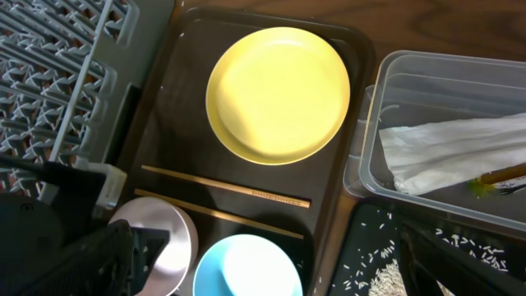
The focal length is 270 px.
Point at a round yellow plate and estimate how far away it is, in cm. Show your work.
Position in the image: (278, 90)
Opposite edges: (206, 96), (348, 96)
Size in the image = 348 - 206 = 142 px
True size ≈ 18.7 cm
Depth = focal length × true size / size in the image = 270 × 18.7 / 142 = 35.6 cm
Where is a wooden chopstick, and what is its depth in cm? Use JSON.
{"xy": [258, 193], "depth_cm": 34.3}
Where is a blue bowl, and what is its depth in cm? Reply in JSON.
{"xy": [245, 267], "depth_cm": 32.2}
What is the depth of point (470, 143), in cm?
28.8
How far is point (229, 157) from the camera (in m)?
0.360
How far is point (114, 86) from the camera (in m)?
0.356
